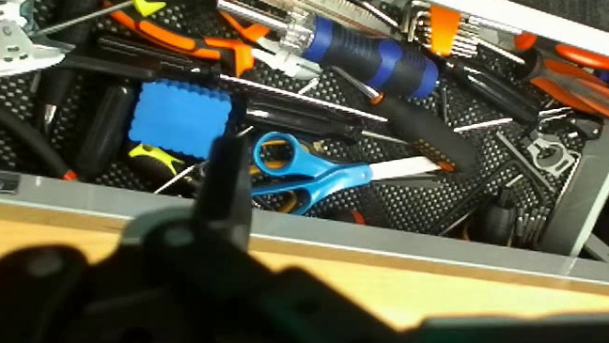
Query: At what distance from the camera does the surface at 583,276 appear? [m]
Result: Its depth is about 0.573 m.
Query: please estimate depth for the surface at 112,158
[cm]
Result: 45.4 cm, roughly.
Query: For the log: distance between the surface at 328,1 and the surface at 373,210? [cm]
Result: I get 18.6 cm.
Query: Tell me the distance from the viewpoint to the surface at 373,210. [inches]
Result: 22.0 in or so.
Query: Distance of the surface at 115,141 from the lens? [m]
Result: 0.445 m.
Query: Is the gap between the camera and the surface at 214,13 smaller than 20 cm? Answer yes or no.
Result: no
